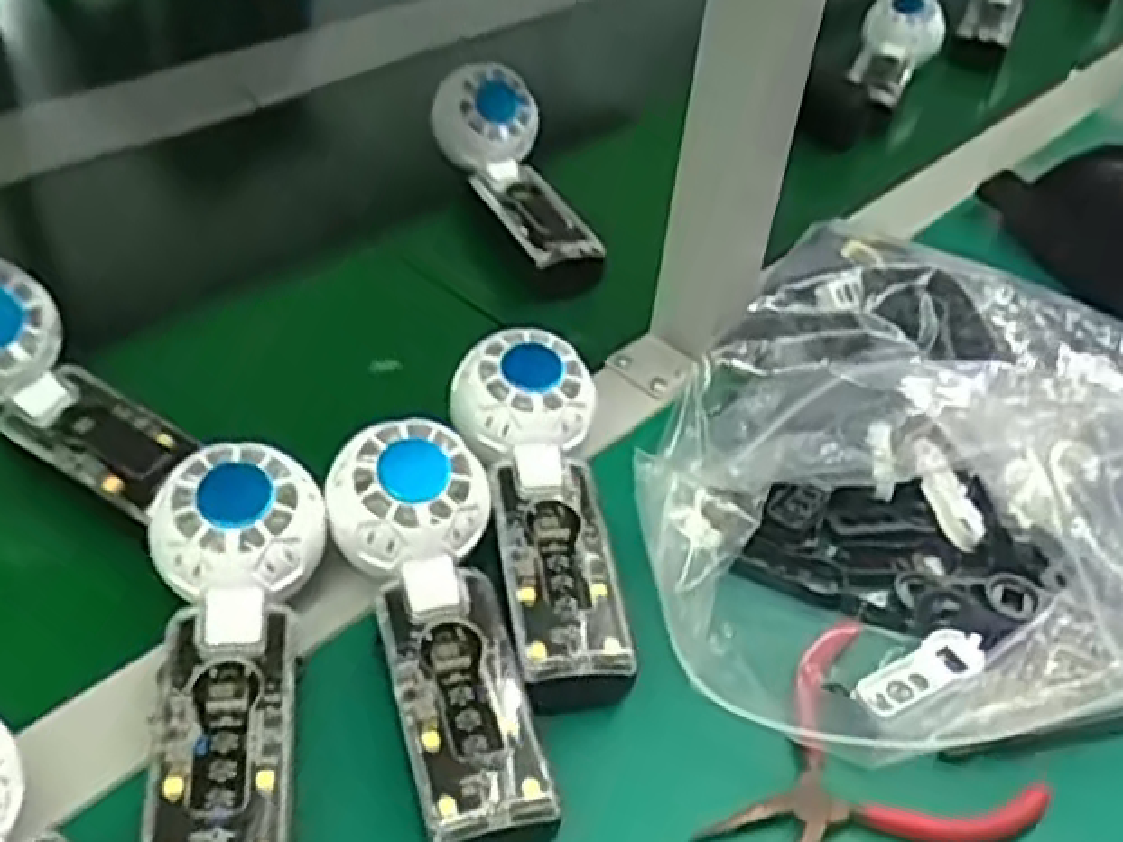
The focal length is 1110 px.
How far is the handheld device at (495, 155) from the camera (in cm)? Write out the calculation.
Opposite edges: (466, 64), (576, 285)
True span ≈ 14.3 cm
Span in pixels = √((576 - 466)² + (285 - 64)²) = 247 px
Distance from the camera = focal length × true span / span in pixels = 1110 × 14.3 / 247 = 64.3 cm
